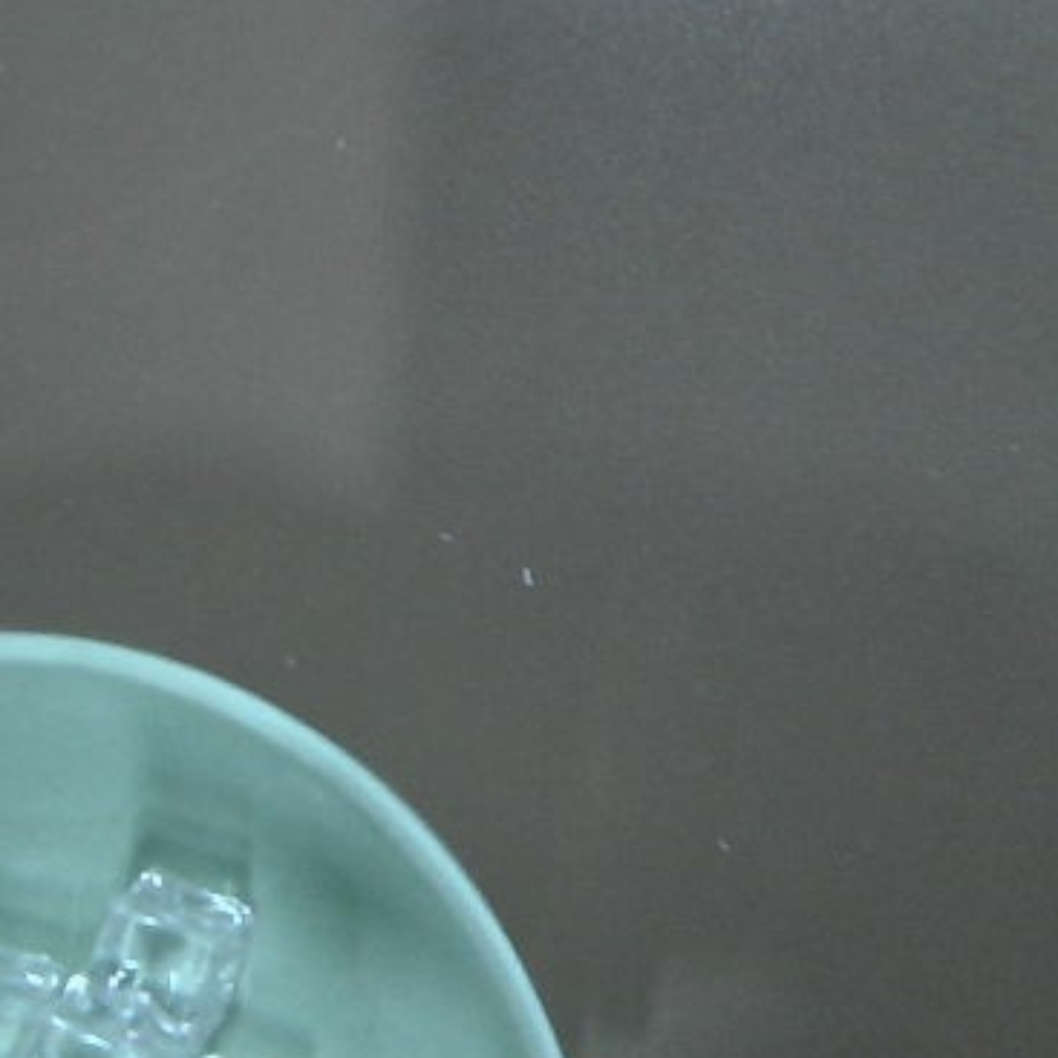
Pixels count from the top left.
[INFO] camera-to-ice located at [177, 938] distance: 0.19 meters
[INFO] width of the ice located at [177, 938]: 0.02 meters
